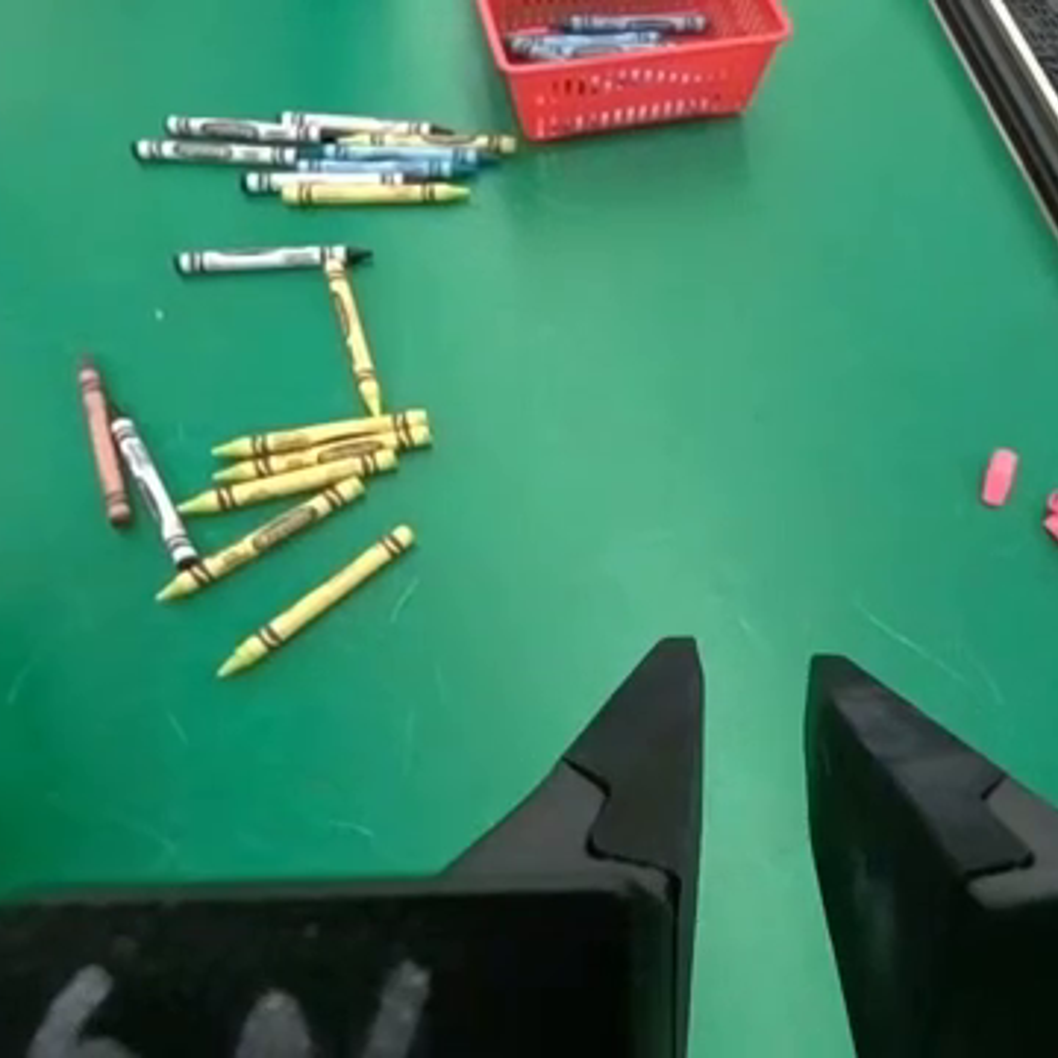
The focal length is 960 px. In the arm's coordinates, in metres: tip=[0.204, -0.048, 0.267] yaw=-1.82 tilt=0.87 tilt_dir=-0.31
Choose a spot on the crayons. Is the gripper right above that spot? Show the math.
Crayons: pixel (295, 462)
Where the gripper would land: (646, 925)
Error right in the image ≈ -0.158 m
Error up in the image ≈ 0.182 m
Image right, in the arm's axes = (cos(yaw), sin(yaw)) = (cos(-1.82), sin(-1.82)) = (-0.247, -0.969)
Image up, in the arm's axes = (-sin(yaw), cos(yaw)) = (0.969, -0.247)
Move = error right × image right + error up × image up = -0.158 × (-0.247, -0.969) + 0.182 × (0.969, -0.247) = (0.215, 0.108) m
New position = tip + move = (0.204, -0.048) + (0.215, 0.108) = (0.419, 0.060) m
Distance to move = √(0.215² + 0.108²) = 0.241 m
Lined up (within 0.02 m)? 0.241 ≥ 0.02, so no
